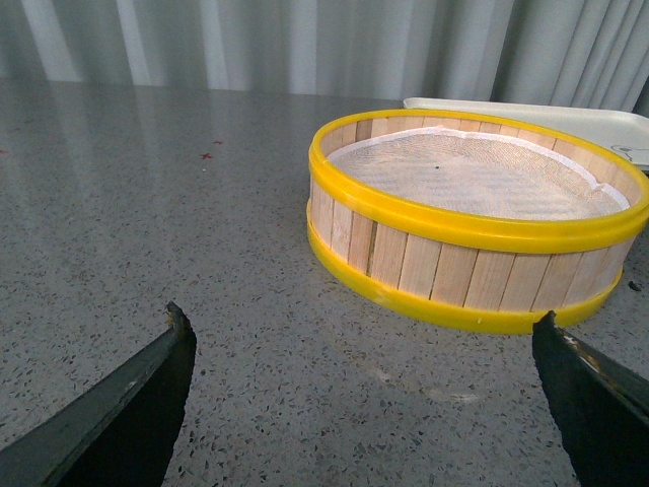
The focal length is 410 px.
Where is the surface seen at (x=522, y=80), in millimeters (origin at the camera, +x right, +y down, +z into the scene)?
(343, -292, 694)

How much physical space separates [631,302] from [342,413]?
0.654 ft

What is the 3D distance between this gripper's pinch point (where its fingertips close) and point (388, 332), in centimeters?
11.7

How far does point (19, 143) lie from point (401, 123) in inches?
16.01

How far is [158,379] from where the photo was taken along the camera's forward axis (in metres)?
0.079

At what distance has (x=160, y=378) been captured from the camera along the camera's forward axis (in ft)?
0.262

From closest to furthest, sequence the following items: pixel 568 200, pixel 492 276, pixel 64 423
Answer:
pixel 64 423
pixel 492 276
pixel 568 200

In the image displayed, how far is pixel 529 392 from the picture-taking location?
0.604 ft

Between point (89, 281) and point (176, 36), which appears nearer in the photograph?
point (89, 281)

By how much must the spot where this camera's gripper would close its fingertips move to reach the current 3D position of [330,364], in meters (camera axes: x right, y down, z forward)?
(-0.006, 0.033, 0.090)

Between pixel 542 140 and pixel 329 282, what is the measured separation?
0.747 feet

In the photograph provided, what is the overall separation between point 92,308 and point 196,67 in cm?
62.4

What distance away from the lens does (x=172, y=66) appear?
71.8 centimetres

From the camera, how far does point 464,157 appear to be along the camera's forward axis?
36.5 centimetres

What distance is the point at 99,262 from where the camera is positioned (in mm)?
255

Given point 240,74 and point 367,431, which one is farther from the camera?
point 240,74

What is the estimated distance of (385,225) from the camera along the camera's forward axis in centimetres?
20.7

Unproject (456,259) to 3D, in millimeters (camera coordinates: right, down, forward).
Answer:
(65, 5, 198)

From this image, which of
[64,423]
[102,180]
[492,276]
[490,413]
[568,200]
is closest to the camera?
[64,423]

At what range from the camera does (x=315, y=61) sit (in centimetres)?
68.8

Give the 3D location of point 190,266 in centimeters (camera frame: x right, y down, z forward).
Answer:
(-8.5, 1.1, 25.5)

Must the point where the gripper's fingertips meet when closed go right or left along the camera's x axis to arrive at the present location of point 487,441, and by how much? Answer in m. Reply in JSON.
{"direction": "right", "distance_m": 0.057}

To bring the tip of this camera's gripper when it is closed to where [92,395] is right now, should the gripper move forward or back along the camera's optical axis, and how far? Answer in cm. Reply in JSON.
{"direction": "back", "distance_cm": 3.1}

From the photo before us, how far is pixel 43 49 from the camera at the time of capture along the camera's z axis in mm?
691

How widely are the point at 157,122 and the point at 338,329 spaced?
0.446m

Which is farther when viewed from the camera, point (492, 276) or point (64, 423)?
point (492, 276)

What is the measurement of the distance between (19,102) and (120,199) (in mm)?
420
